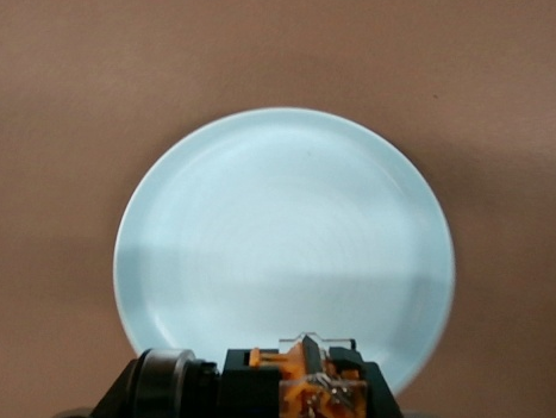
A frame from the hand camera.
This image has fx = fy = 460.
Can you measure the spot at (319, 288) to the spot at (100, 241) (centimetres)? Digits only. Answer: 13.1
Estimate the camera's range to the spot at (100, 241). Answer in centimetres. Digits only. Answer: 27.0
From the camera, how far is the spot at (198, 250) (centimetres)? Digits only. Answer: 26.4
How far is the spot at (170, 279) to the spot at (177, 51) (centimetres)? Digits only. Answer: 12.6
